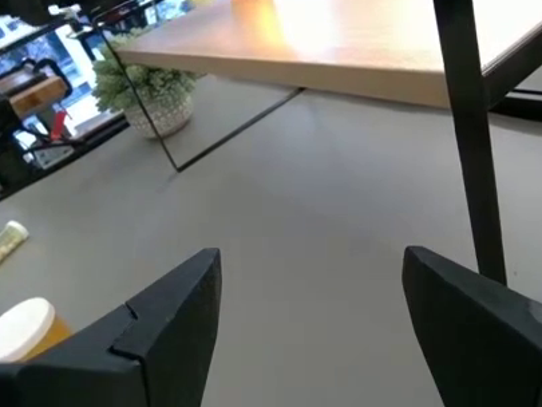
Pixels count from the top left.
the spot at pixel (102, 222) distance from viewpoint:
19in
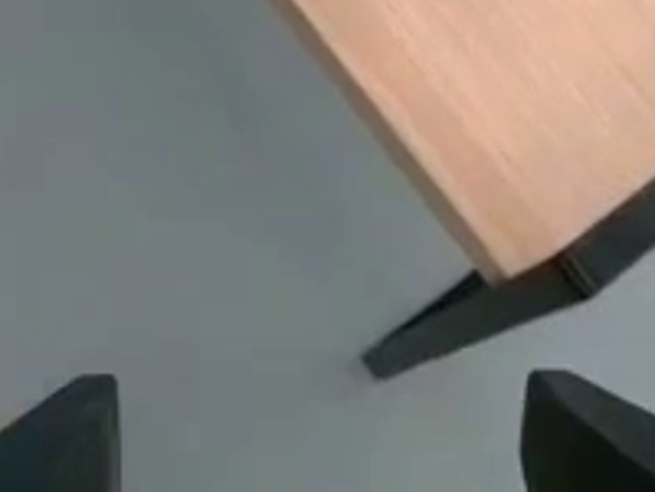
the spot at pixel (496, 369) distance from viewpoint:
16in
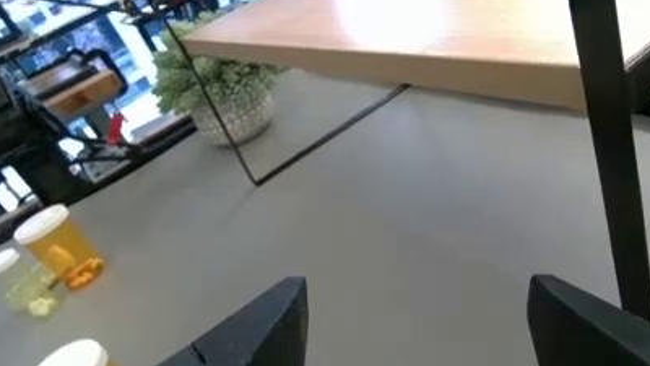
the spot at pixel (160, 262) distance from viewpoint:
19in
